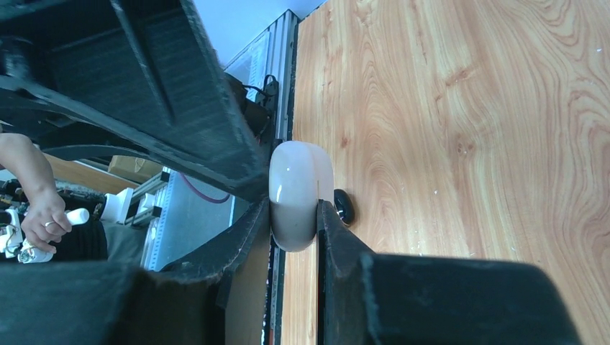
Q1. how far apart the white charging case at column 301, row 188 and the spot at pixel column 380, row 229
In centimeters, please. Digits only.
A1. 25.8

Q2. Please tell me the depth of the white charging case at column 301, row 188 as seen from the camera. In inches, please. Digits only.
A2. 5.3

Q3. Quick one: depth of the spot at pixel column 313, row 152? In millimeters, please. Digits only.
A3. 146

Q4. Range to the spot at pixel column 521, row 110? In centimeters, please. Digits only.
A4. 29.8

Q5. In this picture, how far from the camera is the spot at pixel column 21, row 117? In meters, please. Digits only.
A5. 0.126

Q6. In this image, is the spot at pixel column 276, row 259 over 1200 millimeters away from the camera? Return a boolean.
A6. False

